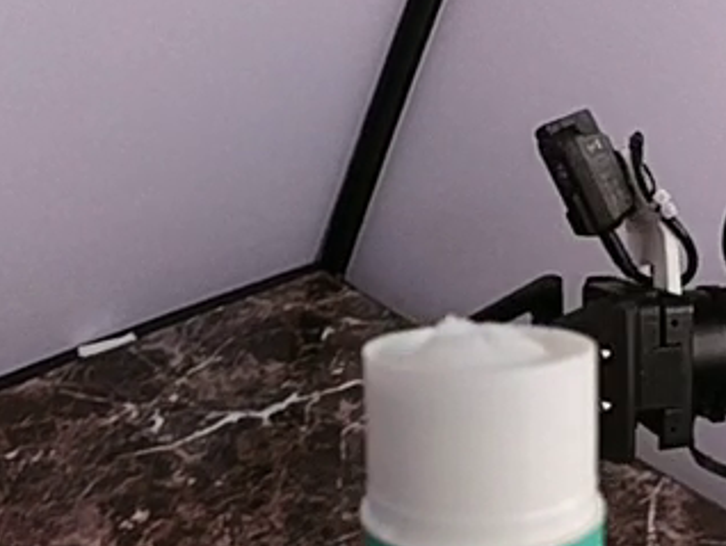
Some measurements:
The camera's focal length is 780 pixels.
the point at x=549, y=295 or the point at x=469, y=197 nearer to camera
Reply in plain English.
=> Looks like the point at x=549, y=295.
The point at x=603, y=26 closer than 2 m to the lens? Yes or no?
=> Yes.
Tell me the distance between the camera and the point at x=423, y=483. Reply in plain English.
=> Around 0.063 m.
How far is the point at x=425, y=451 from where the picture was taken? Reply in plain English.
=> About 0.062 m.
